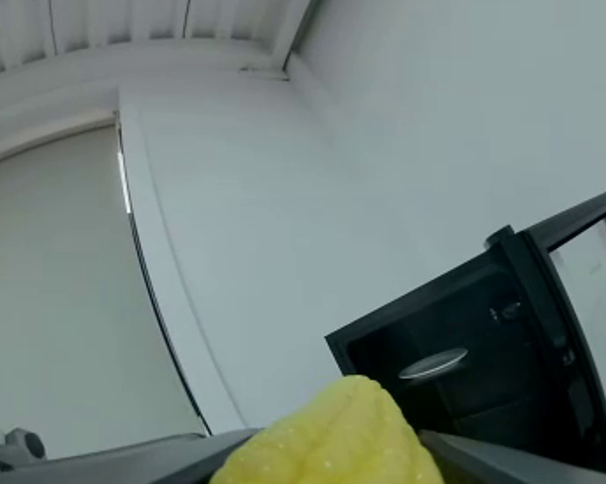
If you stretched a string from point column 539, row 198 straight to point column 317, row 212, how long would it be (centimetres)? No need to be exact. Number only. 86
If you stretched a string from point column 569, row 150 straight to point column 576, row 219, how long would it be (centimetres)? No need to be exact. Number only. 53
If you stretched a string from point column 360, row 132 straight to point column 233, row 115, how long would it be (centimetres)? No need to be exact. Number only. 65
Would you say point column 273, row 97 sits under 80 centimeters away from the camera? no
